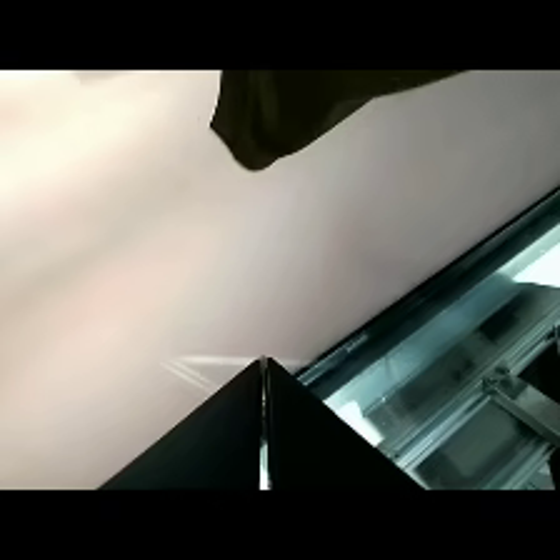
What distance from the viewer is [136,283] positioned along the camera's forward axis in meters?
0.44

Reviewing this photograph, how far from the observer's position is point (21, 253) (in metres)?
0.39

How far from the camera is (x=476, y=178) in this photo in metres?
0.60

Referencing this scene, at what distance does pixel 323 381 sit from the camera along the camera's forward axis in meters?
0.53

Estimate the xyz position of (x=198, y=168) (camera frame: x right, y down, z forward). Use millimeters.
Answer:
(-47, -90, 449)

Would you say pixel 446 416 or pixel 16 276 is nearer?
pixel 16 276

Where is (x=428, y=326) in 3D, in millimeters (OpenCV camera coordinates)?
(163, 36, 586)

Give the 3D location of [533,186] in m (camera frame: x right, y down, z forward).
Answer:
(0.292, -0.111, 0.643)

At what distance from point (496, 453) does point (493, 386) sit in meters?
0.09

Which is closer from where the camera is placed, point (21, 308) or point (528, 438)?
point (21, 308)

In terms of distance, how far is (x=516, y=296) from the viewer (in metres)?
0.65

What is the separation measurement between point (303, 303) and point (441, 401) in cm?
20.5

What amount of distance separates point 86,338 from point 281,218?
18.0cm

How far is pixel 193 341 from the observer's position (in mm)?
465

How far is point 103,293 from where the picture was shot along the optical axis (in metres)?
0.42

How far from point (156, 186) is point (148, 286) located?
0.07 meters

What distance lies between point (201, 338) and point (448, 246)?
10.74 inches

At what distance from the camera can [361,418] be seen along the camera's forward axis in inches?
21.96

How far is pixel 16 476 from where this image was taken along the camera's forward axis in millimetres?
408

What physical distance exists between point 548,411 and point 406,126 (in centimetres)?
30.2

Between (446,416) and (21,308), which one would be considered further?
(446,416)
